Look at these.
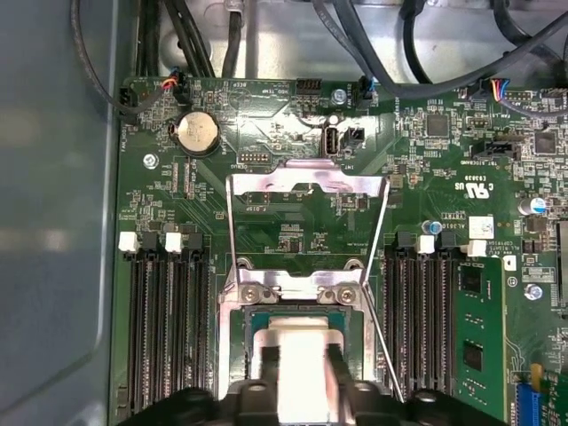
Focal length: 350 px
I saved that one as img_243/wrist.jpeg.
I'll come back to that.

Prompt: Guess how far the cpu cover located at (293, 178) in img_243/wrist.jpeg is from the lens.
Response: 6.9 in

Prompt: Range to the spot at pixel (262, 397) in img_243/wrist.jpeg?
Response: 3.9 in

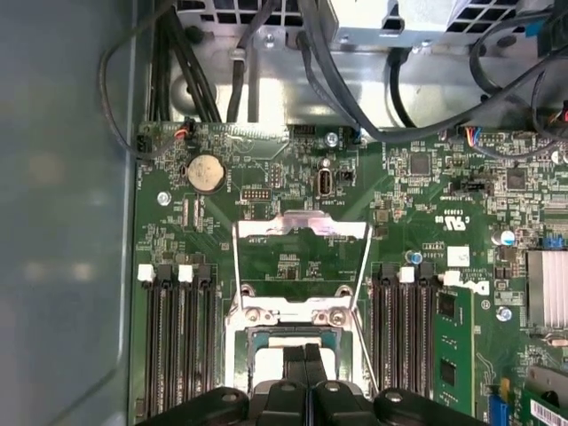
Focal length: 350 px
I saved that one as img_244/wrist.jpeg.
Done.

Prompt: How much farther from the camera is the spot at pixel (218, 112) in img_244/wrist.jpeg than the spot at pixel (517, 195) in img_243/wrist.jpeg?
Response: 1.3 in

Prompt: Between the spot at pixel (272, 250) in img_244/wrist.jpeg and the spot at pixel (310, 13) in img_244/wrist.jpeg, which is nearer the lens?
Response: the spot at pixel (310, 13) in img_244/wrist.jpeg

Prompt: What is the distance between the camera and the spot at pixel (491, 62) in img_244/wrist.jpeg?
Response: 8.9 in

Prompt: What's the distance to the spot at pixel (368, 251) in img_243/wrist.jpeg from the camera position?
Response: 6.9 in

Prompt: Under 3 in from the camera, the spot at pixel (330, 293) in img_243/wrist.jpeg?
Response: no

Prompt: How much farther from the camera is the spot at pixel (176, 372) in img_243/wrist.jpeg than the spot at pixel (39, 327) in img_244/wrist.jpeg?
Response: 1.9 in

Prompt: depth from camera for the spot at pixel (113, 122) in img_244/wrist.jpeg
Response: 6.4 in

